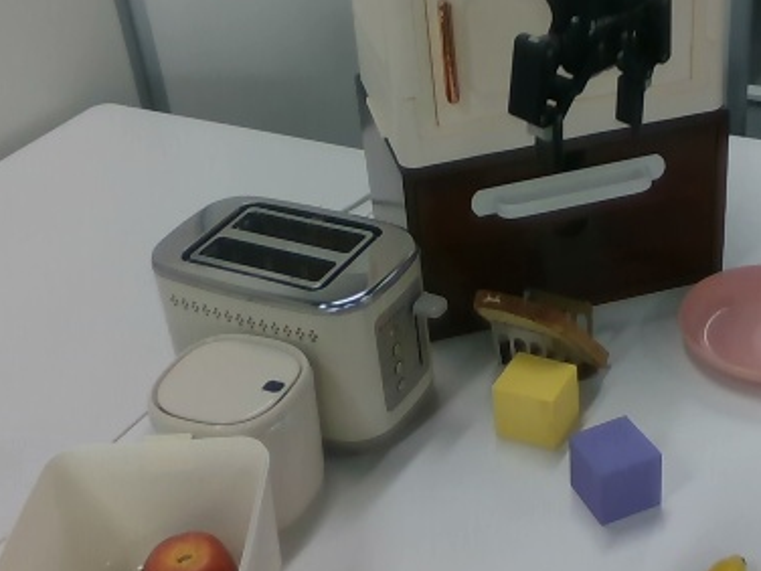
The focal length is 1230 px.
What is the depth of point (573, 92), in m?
0.869
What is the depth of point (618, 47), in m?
0.892
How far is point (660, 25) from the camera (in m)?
0.917
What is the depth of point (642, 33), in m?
0.939
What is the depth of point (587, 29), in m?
0.860
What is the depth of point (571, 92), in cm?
86.9
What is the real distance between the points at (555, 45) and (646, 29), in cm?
10.9
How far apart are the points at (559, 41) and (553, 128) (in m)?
0.065
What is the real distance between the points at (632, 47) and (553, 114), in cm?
8.2
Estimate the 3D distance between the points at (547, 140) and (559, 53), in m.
0.062
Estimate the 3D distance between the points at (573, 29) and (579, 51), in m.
0.019
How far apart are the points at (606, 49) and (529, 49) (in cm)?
6.2
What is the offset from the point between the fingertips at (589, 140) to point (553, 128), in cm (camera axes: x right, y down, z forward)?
-3.2, -0.4, -5.0
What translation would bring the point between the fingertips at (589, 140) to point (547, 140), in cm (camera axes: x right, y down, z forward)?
-3.6, 0.5, -4.9
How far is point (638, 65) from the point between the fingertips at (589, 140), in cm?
6.7
